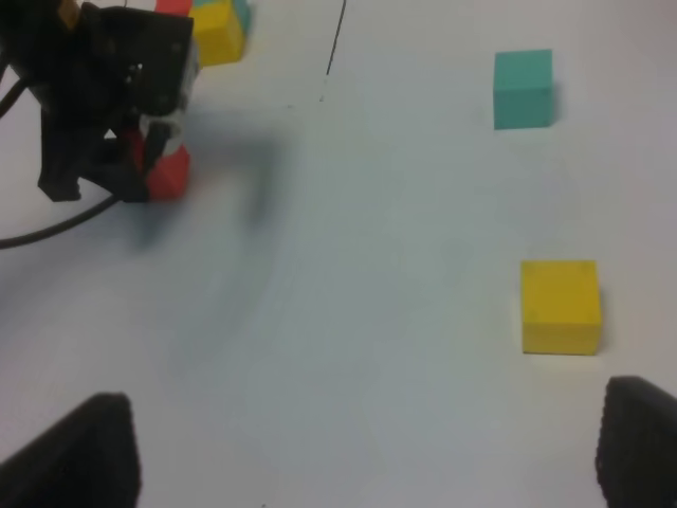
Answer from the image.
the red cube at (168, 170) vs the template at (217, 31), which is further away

The template.

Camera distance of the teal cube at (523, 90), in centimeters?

Roughly 43.4 centimeters.

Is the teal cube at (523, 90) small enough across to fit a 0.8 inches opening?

No.

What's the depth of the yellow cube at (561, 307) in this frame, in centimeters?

Roughly 33.5 centimeters.

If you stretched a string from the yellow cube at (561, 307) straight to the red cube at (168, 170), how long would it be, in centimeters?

Roughly 28.0 centimeters.

